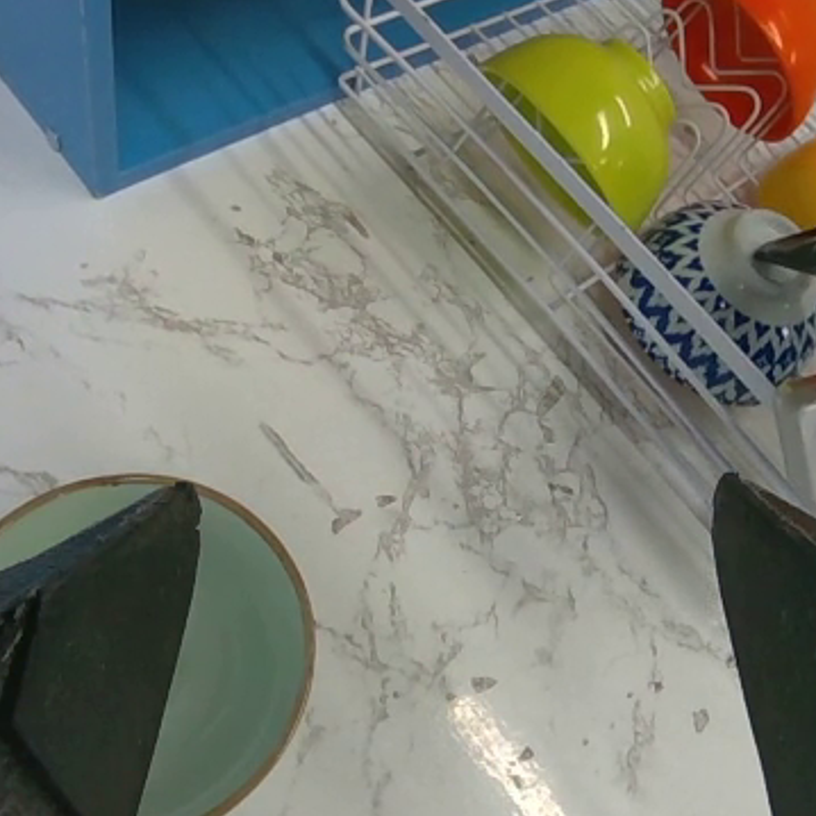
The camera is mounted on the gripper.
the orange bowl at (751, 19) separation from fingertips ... 40.0 centimeters.
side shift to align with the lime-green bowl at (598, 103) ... 6.2 centimeters to the right.
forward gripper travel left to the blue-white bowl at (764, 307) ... 22.0 centimeters.
